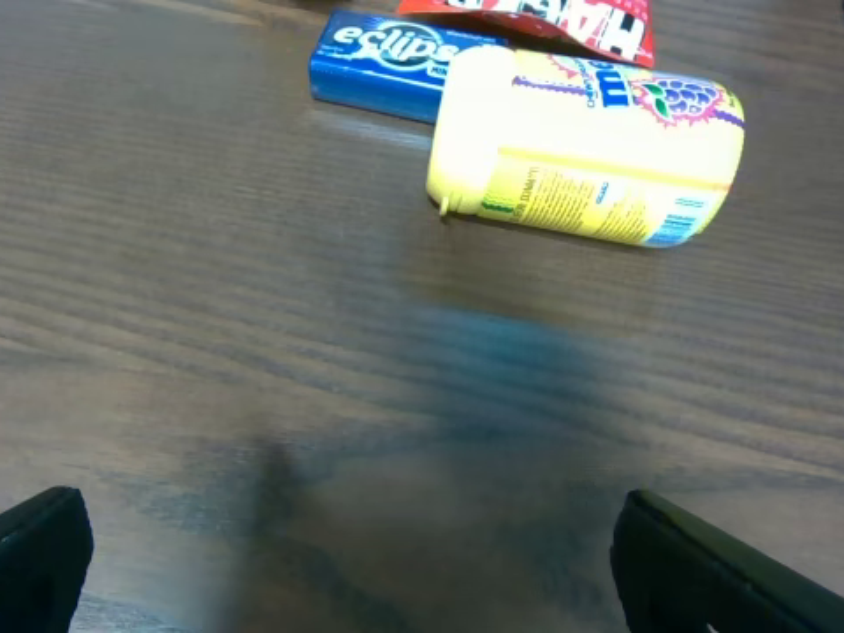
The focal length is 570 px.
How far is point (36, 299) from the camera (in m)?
0.203
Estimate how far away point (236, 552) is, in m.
0.166
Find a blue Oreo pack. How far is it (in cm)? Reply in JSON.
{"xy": [380, 60], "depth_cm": 23.0}
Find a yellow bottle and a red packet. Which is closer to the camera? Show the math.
Yellow bottle: pixel (586, 148), depth ≈ 17.4 cm
Red packet: pixel (607, 25), depth ≈ 24.6 cm
Comparison: 17.4 < 24.6
Answer: yellow bottle
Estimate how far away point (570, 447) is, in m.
0.180
